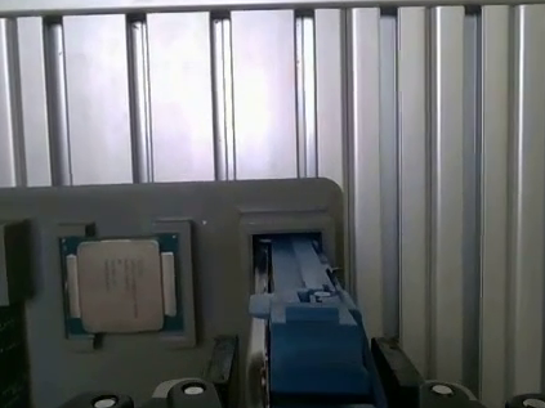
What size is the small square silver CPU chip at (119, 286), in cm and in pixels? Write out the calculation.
Real span ≈ 4.2 cm
Opposite edges: (116, 240), (123, 333)
Span in pixels = √((123 − 116)² + (333 − 240)²) = 93 px
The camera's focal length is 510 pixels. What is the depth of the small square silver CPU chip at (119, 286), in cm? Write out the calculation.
Depth = focal length × real span ÷ span in pixels = 510 × 4.2 ÷ 93 = 23.0 cm
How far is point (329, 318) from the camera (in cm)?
10.6
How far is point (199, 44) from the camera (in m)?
0.24
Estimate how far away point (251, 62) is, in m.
0.24
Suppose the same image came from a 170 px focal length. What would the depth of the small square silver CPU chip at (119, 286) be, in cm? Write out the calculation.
Depth = focal length × real span ÷ span in pixels = 170 × 4.2 ÷ 93 = 7.7 cm
